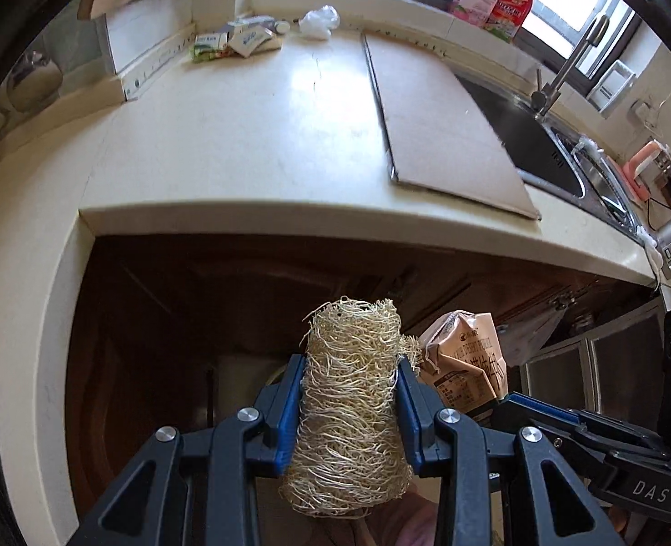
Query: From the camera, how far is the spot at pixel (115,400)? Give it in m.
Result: 0.225
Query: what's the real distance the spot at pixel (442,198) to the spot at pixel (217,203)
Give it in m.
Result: 0.175
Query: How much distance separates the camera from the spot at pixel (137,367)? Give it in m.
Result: 0.299
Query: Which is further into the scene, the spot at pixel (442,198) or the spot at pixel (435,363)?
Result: spot at pixel (442,198)
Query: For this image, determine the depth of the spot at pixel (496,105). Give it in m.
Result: 0.506
